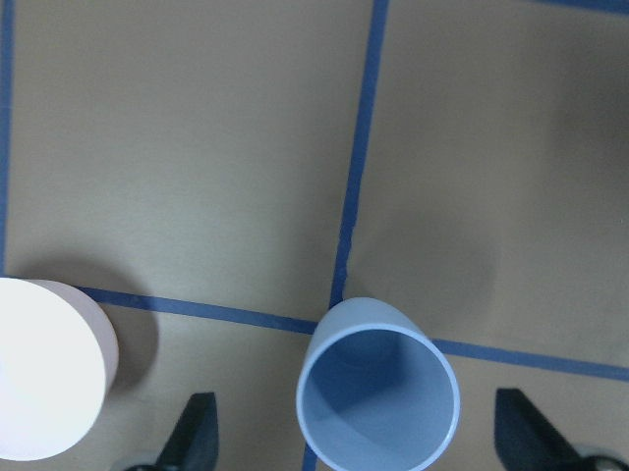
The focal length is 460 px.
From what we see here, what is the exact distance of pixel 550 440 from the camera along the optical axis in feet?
0.371

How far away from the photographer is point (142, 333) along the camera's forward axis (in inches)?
13.63

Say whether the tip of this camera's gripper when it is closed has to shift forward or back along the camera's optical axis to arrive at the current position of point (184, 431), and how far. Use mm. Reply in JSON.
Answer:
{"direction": "back", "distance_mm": 40}

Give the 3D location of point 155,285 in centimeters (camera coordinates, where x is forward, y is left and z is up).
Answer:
(34.1, 12.1, -3.6)

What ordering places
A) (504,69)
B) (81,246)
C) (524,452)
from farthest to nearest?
1. (81,246)
2. (504,69)
3. (524,452)

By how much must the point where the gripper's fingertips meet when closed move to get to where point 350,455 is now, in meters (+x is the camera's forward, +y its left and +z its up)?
(0.093, -0.006, -0.064)

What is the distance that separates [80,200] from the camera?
335mm

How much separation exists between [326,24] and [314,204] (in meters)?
0.126

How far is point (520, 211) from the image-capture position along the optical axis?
0.330 meters

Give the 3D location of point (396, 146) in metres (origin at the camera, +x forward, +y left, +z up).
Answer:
(0.325, -0.057, 0.065)

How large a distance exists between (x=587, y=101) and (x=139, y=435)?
41.6cm

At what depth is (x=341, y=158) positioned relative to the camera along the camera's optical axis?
32.7cm

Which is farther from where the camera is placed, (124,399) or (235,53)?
(124,399)

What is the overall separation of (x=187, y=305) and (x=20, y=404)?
0.136 metres

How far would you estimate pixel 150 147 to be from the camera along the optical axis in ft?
1.078

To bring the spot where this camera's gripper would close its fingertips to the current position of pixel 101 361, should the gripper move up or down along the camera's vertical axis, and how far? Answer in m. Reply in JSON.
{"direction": "down", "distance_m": 0.028}

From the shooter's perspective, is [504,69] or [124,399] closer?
[504,69]

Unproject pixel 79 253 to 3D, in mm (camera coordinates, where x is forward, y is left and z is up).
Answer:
(340, 178, -12)

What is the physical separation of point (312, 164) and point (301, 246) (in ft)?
0.199

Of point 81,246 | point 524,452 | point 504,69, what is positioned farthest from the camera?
point 81,246

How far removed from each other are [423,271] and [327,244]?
0.073 meters

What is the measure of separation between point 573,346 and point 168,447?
0.325m

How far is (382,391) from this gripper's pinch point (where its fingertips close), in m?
0.156

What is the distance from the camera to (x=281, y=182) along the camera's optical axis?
330 millimetres

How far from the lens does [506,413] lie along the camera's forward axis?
0.444 feet

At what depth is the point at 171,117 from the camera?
0.326 meters
